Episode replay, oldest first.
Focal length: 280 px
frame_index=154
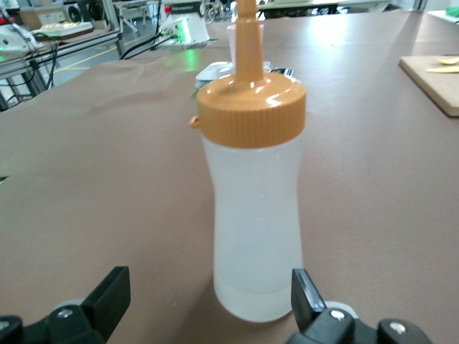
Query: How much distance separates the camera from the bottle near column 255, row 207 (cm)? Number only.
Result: 14.4
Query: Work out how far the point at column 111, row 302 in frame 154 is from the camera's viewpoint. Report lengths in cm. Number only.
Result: 12.6
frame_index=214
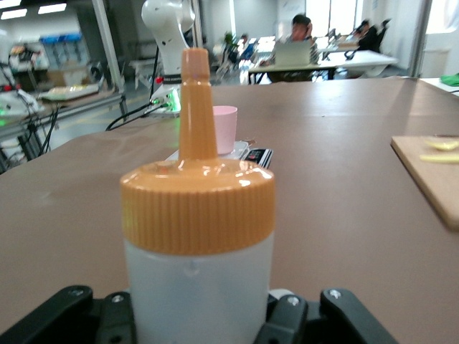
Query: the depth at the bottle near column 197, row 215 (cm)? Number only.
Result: 6.7
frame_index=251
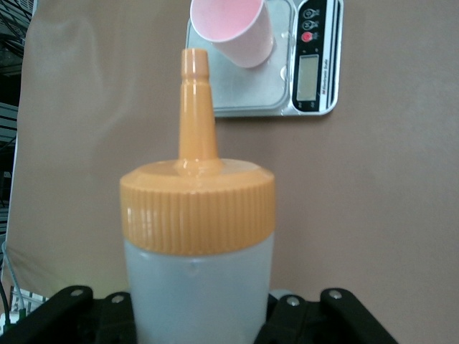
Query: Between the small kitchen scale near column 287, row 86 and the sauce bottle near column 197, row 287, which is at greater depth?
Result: small kitchen scale
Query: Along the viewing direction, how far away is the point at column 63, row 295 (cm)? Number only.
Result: 10.0
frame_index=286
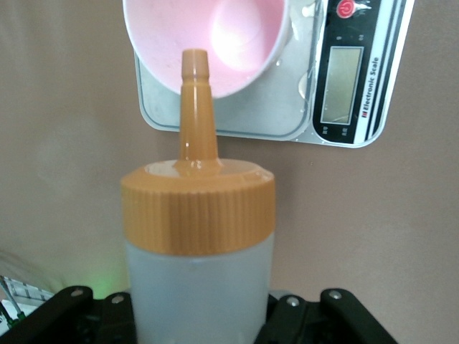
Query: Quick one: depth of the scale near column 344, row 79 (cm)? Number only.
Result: 20.0
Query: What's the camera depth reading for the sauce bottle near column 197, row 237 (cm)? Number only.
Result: 6.4
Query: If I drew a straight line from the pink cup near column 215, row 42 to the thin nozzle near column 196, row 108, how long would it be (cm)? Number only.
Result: 14.3
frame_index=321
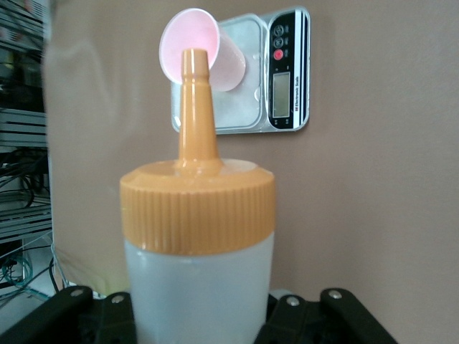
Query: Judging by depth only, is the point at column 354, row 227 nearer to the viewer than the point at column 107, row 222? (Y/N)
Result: Y
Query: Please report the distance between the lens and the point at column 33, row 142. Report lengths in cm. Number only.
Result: 124.1
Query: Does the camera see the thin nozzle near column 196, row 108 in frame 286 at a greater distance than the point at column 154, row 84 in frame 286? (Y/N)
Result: N
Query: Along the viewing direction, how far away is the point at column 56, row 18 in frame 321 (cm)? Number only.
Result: 60.8
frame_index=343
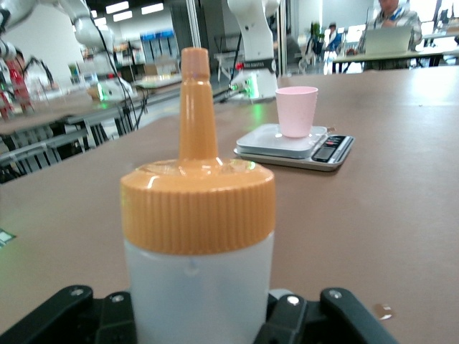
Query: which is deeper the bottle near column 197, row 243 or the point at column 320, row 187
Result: point at column 320, row 187
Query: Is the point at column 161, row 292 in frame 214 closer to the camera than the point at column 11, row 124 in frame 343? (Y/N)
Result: Y
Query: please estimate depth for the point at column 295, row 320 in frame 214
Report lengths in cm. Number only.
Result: 9.8
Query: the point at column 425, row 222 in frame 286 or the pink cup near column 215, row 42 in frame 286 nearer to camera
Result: pink cup near column 215, row 42 in frame 286
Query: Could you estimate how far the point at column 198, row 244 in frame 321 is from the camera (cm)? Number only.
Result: 6.3
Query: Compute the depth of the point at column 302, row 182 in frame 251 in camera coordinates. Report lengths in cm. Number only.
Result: 34.1
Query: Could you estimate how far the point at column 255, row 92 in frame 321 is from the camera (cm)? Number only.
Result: 34.5
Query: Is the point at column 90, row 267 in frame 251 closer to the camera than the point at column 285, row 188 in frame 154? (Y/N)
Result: N
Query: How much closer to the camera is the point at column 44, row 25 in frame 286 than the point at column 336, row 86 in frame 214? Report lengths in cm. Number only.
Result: 111.0
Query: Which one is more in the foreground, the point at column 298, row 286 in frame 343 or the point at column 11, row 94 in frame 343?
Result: point at column 298, row 286 in frame 343
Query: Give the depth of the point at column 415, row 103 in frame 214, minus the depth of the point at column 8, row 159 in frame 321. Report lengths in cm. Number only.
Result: -22.4
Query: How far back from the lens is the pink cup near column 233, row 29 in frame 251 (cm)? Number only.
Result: 25.8
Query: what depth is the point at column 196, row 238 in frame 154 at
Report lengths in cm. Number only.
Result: 26.6
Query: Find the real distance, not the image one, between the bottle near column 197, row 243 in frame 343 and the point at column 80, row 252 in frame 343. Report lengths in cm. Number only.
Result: 33.2
